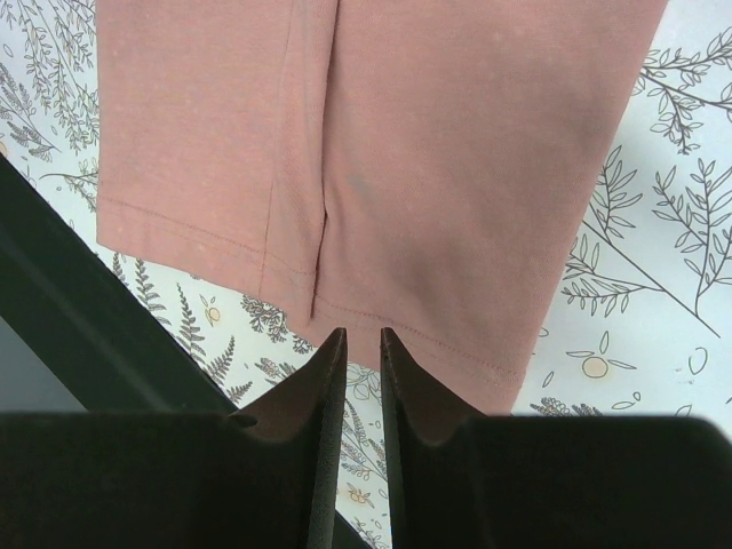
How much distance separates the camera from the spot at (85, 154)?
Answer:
roughly 247 millimeters
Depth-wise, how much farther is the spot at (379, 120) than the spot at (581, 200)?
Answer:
roughly 24 millimeters
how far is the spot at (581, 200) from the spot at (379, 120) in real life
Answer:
roughly 81 millimeters
